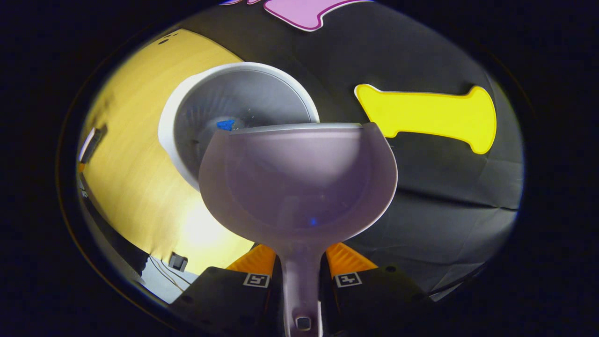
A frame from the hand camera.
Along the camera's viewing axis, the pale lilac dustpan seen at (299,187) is 0.182 m out.
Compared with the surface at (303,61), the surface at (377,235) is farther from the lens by 0.220 m.
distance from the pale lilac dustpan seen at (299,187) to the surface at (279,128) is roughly 0.088 m
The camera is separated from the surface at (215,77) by 0.144 m.
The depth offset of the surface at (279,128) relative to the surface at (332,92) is -0.110 m.
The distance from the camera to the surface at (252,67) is 0.158 m.
